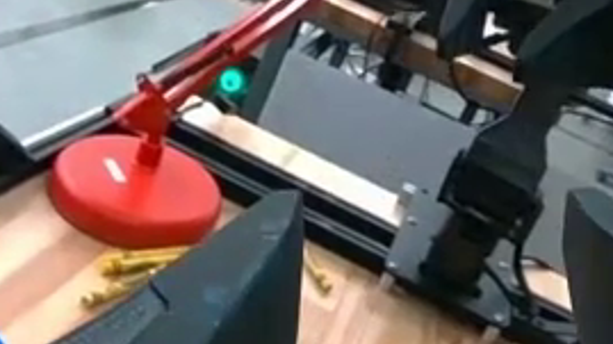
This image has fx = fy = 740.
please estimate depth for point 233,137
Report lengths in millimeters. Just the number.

827

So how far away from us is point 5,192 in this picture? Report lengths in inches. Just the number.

24.4

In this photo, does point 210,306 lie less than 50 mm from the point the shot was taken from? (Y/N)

N

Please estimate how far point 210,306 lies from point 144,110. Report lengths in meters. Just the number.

0.596

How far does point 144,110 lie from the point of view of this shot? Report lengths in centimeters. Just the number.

65.0

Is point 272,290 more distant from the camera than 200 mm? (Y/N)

N

